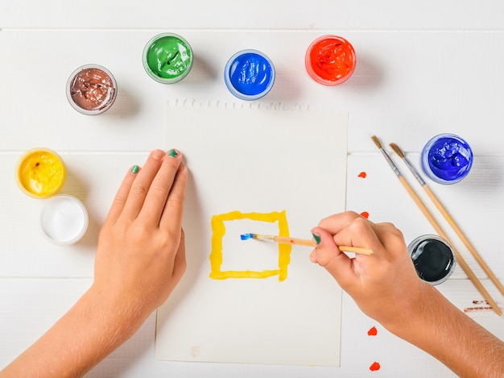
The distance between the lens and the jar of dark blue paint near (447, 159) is 0.708 m.
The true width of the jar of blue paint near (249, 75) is 0.046 m.
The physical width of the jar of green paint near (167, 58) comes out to 0.046 m.
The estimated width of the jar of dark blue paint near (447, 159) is 0.046 m.
